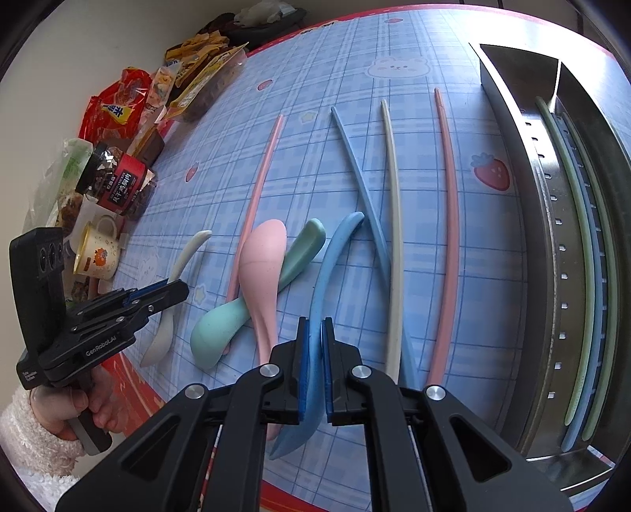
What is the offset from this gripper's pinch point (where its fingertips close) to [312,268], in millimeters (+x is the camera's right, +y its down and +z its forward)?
(-2, -32, 22)

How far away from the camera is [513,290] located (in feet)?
0.303

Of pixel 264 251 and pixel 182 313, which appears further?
pixel 182 313

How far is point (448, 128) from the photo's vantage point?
0.132 m

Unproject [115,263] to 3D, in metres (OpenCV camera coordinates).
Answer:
(-0.356, 0.003, 0.328)

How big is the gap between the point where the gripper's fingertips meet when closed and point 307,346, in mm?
29

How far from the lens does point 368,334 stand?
0.123m

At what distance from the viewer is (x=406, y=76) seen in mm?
163

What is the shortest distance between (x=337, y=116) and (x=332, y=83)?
0.219 ft

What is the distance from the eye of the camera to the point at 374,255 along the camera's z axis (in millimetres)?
135

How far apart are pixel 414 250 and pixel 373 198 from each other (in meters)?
0.043

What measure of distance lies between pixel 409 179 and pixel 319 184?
0.211 ft

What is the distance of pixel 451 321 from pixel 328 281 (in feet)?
0.226

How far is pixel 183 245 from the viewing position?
230mm

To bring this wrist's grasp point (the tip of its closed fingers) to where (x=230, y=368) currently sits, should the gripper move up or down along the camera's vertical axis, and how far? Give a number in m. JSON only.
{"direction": "down", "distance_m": 0.042}

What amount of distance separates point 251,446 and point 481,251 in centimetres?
13.1

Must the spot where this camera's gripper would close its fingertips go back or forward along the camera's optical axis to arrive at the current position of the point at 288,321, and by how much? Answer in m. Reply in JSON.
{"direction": "forward", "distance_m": 0.019}

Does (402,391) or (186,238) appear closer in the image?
(402,391)

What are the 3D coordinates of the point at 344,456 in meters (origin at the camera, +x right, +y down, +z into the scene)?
(0.017, 0.112, 0.105)

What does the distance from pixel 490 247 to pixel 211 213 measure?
23.0 cm

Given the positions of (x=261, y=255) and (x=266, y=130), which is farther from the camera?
(x=266, y=130)

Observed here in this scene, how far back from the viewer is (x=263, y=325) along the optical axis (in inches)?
5.67

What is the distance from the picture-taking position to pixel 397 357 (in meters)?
0.105

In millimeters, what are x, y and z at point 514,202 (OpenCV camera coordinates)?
(115, -34, 101)

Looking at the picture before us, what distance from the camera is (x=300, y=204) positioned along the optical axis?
17.0 cm

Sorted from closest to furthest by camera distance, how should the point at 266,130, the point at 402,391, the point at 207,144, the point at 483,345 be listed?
the point at 402,391 < the point at 483,345 < the point at 266,130 < the point at 207,144

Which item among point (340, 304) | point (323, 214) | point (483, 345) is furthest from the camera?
point (323, 214)
